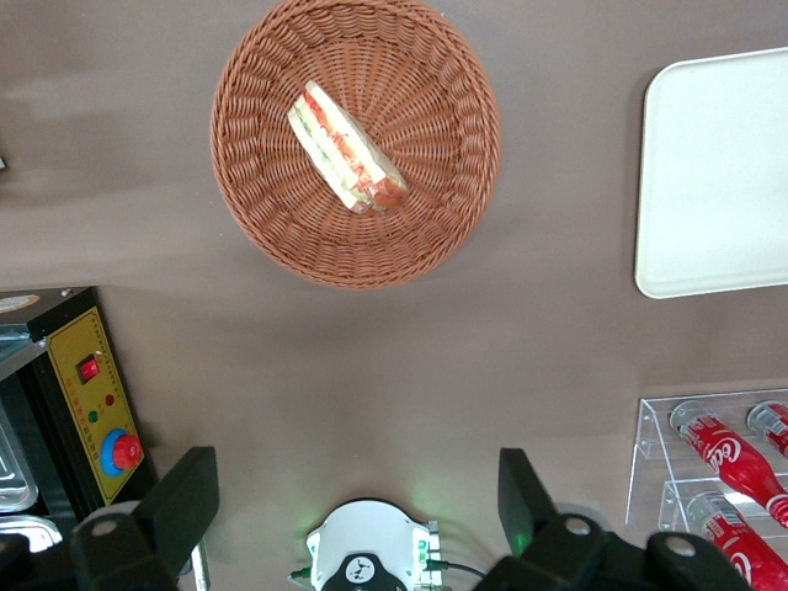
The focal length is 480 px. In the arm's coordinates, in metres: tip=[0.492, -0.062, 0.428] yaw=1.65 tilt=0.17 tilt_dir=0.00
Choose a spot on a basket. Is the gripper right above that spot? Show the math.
Basket: at (265, 217)
Where the gripper would land: (389, 229)
Offset right in the image ≈ -0.136 m
Offset up in the image ≈ 0.019 m
Image right, in the arm's axes = (cos(yaw), sin(yaw)) = (cos(1.65), sin(1.65)) = (-0.079, 0.997)
Image up, in the arm's axes = (-sin(yaw), cos(yaw)) = (-0.997, -0.079)
Move = offset right × image right + offset up × image up = -0.136 × (-0.079, 0.997) + 0.019 × (-0.997, -0.079) = (-0.008, -0.137) m
Target = tip + move = (0.492, -0.062) + (-0.008, -0.137) = (0.484, -0.199) m
Distance to move = √((-0.008)² + (-0.137)²) = 0.137 m
Lined up (within 0.02 m)? 0.137 ≥ 0.02, so no
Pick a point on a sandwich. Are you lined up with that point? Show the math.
Sandwich: at (346, 150)
Where the gripper would land: (389, 229)
Offset right in the image ≈ -0.036 m
Offset up in the image ≈ 0.090 m
Image right, in the arm's axes = (cos(yaw), sin(yaw)) = (cos(1.65), sin(1.65)) = (-0.079, 0.997)
Image up, in the arm's axes = (-sin(yaw), cos(yaw)) = (-0.997, -0.079)
Move = offset right × image right + offset up × image up = -0.036 × (-0.079, 0.997) + 0.090 × (-0.997, -0.079) = (-0.087, -0.043) m
Target = tip + move = (0.492, -0.062) + (-0.087, -0.043) = (0.405, -0.105) m
Distance to move = √((-0.087)² + (-0.043)²) = 0.097 m
Lined up (within 0.02 m)? 0.097 ≥ 0.02, so no
